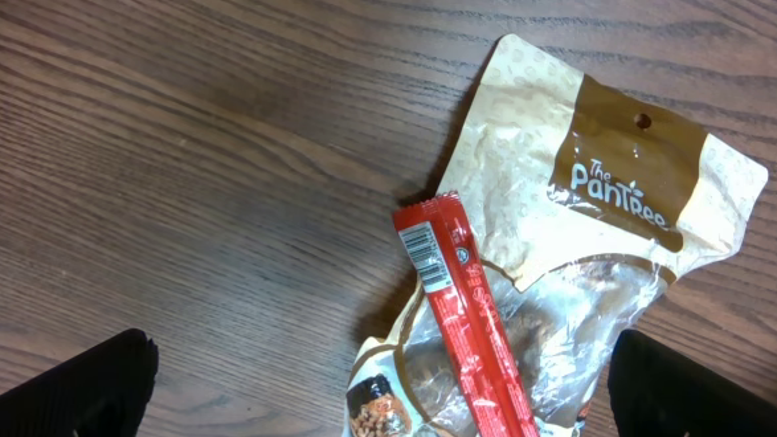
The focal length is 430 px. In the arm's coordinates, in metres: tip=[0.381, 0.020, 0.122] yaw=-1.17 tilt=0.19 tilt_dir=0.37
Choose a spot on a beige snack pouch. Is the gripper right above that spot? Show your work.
Beige snack pouch: at (609, 194)
Going straight down, the gripper lands at: (372, 203)
Offset right in the image ~ 0.106 m
Offset up in the image ~ 0.013 m
Image right, in the arm's axes = (cos(yaw), sin(yaw)) = (cos(-1.17), sin(-1.17)) = (0.390, -0.921)
Image up, in the arm's axes = (-sin(yaw), cos(yaw)) = (0.921, 0.390)
Move = offset right * image right + offset up * image up = 0.106 * (0.390, -0.921) + 0.013 * (0.921, 0.390) = (0.053, -0.093) m
Goal = tip + move = (0.381, 0.020) + (0.053, -0.093) = (0.434, -0.073) m
Distance to move = sqrt(0.053**2 + (-0.093)**2) = 0.107 m
Lined up (within 0.02 m)? 0.107 >= 0.02, so no
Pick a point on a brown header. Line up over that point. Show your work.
Brown header: at (628, 156)
Going straight down, the gripper lands at: (372, 203)
Offset right in the image ~ 0.116 m
Offset up in the image ~ 0.028 m
Image right, in the arm's axes = (cos(yaw), sin(yaw)) = (cos(-1.17), sin(-1.17)) = (0.390, -0.921)
Image up, in the arm's axes = (-sin(yaw), cos(yaw)) = (0.921, 0.390)
Move = offset right * image right + offset up * image up = 0.116 * (0.390, -0.921) + 0.028 * (0.921, 0.390) = (0.071, -0.096) m
Goal = tip + move = (0.381, 0.020) + (0.071, -0.096) = (0.452, -0.076) m
Distance to move = sqrt(0.071**2 + (-0.096)**2) = 0.119 m
Already lined up (within 0.02 m)? 0.119 >= 0.02, so no
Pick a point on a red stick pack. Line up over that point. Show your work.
Red stick pack: at (433, 227)
Going straight down, the gripper lands at: (372, 203)
Offset right in the image ~ 0.029 m
Offset up in the image ~ -0.006 m
Image right, in the arm's axes = (cos(yaw), sin(yaw)) = (cos(-1.17), sin(-1.17)) = (0.390, -0.921)
Image up, in the arm's axes = (-sin(yaw), cos(yaw)) = (0.921, 0.390)
Move = offset right * image right + offset up * image up = 0.029 * (0.390, -0.921) + (-0.006) * (0.921, 0.390) = (0.006, -0.029) m
Goal = tip + move = (0.381, 0.020) + (0.006, -0.029) = (0.387, -0.009) m
Distance to move = sqrt(0.006**2 + (-0.029)**2) = 0.030 m
Already lined up (within 0.02 m)? 0.030 >= 0.02, so no
